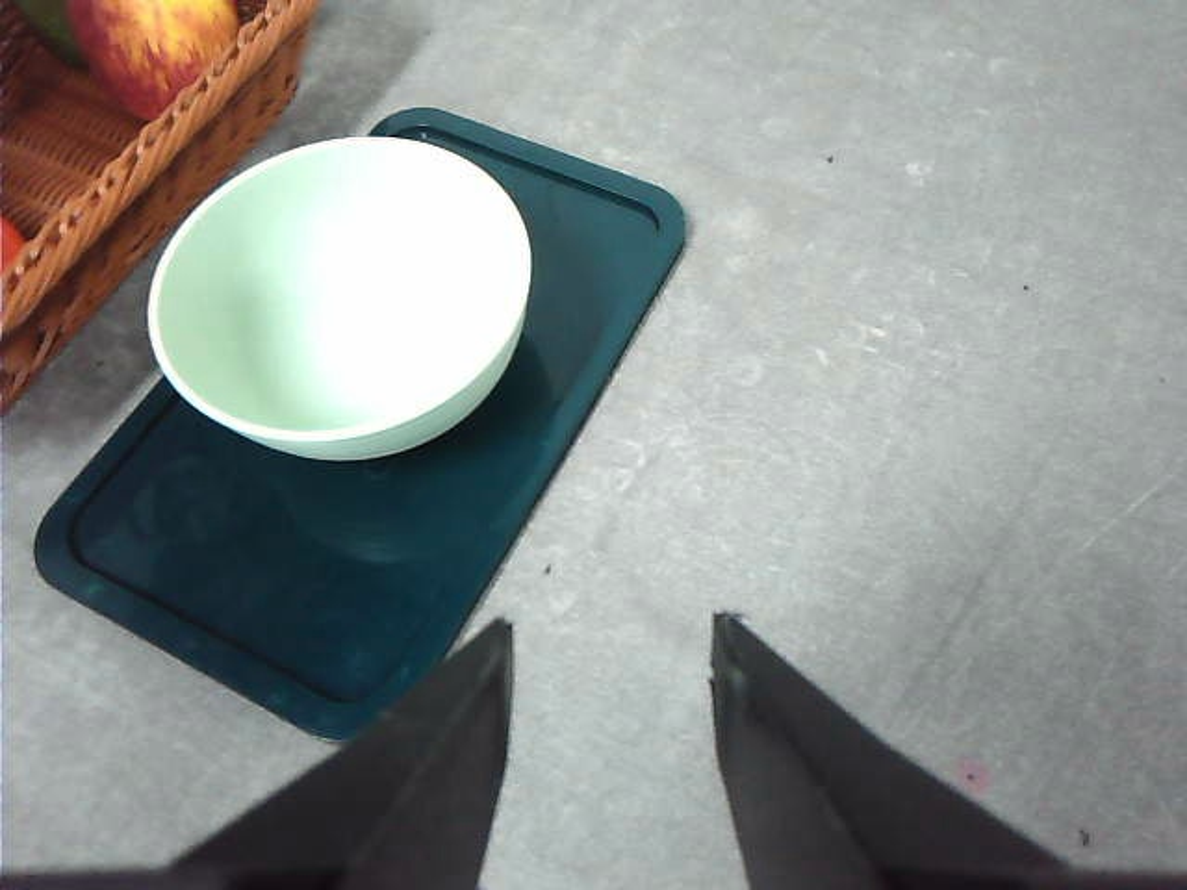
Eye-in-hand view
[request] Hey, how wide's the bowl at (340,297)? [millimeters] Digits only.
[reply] 133
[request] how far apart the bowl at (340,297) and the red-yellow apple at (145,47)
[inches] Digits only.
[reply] 5.3
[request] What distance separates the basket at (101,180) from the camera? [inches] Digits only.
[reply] 12.0
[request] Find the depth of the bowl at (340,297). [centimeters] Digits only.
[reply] 35.1
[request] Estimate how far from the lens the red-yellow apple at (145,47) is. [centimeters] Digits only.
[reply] 35.6
